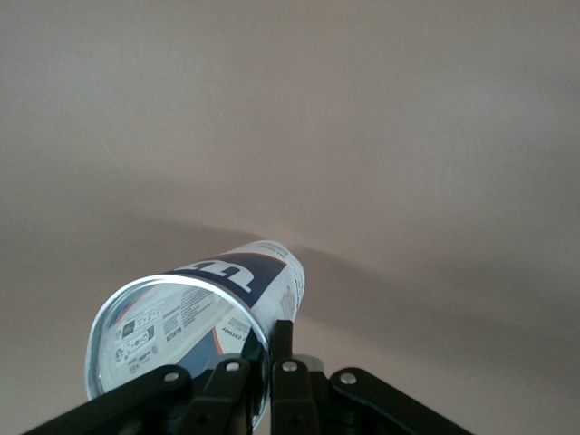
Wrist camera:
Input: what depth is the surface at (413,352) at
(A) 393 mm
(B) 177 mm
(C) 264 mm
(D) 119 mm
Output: A
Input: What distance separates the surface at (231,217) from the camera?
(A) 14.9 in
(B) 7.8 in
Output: A
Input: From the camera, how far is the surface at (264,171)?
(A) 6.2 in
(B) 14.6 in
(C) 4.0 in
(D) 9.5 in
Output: B
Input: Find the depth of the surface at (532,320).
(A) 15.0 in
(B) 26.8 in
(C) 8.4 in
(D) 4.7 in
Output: A
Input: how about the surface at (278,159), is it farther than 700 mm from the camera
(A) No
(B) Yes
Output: A
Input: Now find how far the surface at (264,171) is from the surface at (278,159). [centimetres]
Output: 2.0 cm
